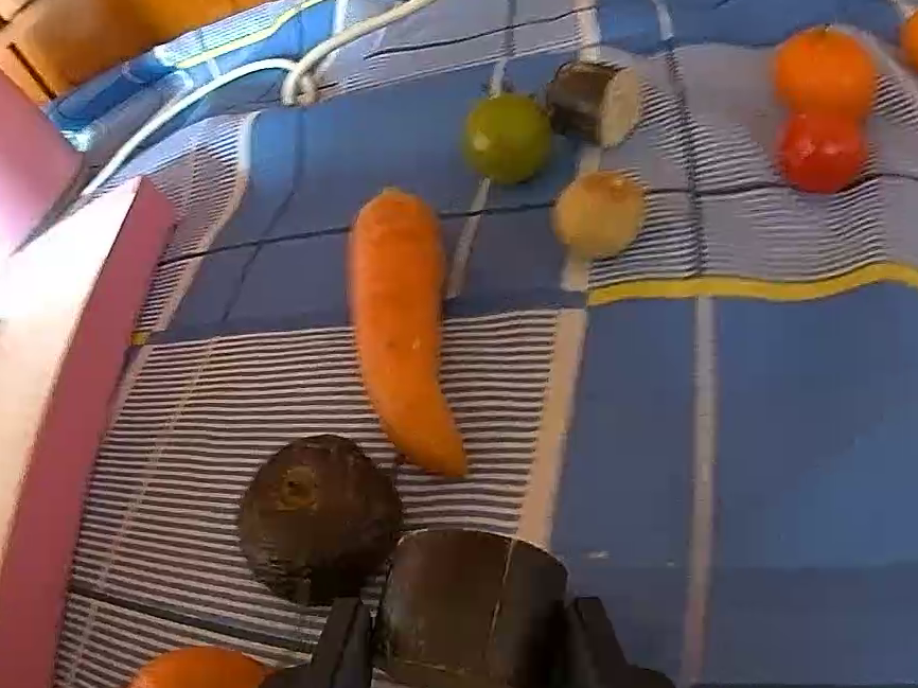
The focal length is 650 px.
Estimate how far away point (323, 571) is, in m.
0.144
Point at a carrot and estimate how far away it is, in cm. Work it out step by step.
Location: (393, 239)
Edges: (357, 340), (440, 330)
Size in the image = sqrt((440 - 357)**2 + (340 - 330)**2) = 84 px
Real size ~ 2.3 cm
Distance from the camera = focal length * real size / size in the image = 650 * 2.3 / 84 = 17.8 cm
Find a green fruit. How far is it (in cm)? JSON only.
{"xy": [506, 139], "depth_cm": 20.8}
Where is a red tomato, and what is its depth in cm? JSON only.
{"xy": [824, 148], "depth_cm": 16.2}
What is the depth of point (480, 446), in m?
0.167
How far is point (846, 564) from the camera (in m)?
0.117
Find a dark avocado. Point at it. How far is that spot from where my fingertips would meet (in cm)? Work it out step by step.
Where the fingertips would meet: pixel (470, 620), depth ~ 12.9 cm
Dark avocado: pixel (317, 516), depth ~ 14.5 cm
Forward = object depth - fingertip depth = 14.5 - 12.9 = 1.6 cm
Right of the fingertips ~ -3.5 cm
Down from the fingertips ~ -1.9 cm
Straight-line distance = sqrt(forward**2 + right**2 + down**2) = sqrt(1.6**2 + (-3.5)**2 + (-1.9)**2) = 4.3 cm
